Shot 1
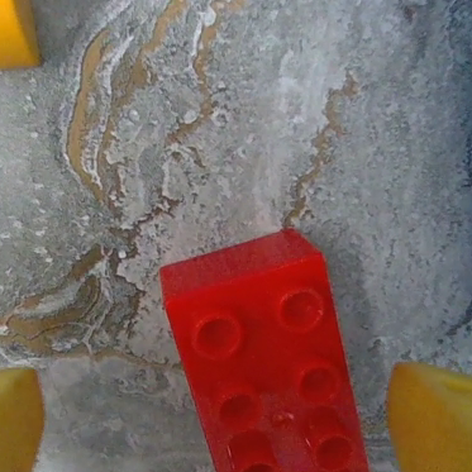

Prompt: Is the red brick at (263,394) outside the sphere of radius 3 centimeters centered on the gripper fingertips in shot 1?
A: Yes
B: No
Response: B

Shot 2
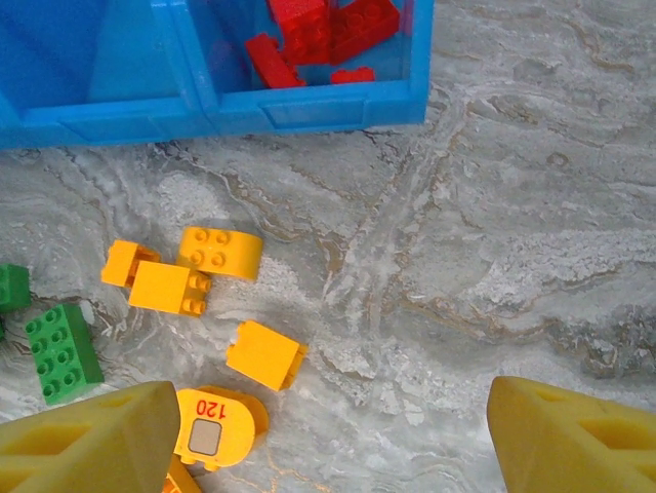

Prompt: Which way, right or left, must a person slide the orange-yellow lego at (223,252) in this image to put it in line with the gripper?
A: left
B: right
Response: B

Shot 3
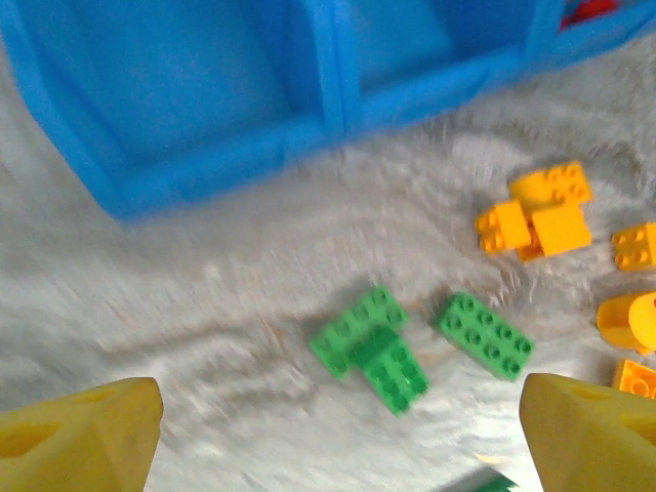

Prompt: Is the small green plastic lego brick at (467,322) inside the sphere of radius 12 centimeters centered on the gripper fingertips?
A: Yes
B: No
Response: B

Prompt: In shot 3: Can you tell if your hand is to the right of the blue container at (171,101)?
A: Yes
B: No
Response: A

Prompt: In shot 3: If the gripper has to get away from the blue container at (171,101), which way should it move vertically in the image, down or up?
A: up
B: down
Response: B

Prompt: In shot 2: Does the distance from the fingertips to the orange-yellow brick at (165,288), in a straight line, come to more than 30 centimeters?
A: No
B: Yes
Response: A

